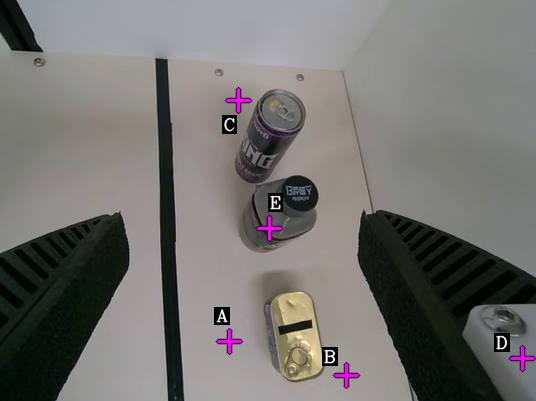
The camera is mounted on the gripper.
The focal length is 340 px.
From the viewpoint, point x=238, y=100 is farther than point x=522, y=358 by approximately 0.486 m.
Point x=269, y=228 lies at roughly 0.356 m from the camera.
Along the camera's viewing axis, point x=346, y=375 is 0.448 m out.
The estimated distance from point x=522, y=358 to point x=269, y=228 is 0.307 m.
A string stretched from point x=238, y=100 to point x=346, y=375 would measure 0.429 m.
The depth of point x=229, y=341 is 0.424 m.
